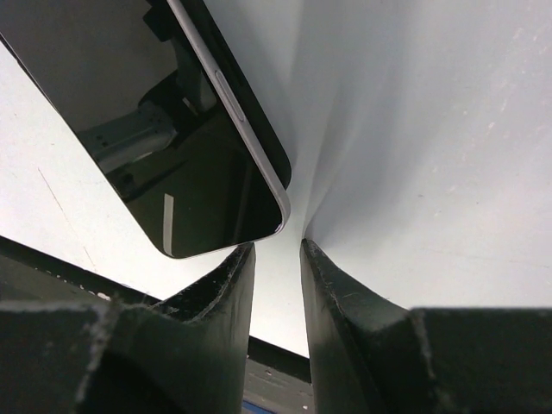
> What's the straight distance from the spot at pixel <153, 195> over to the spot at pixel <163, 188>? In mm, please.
approximately 7 millimetres
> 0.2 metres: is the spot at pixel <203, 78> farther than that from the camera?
no
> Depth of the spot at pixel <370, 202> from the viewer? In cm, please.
approximately 12.9 centimetres
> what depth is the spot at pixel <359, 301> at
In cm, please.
approximately 8.0 centimetres
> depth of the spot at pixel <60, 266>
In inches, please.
approximately 9.0 inches
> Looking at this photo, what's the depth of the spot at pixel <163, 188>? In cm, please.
approximately 13.6 centimetres
